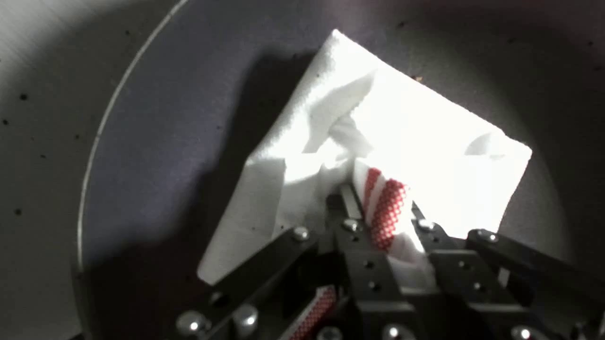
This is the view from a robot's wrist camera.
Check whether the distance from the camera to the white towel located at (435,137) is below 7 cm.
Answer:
No
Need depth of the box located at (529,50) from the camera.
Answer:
I'd need a view that shows the box, and this one doesn't.
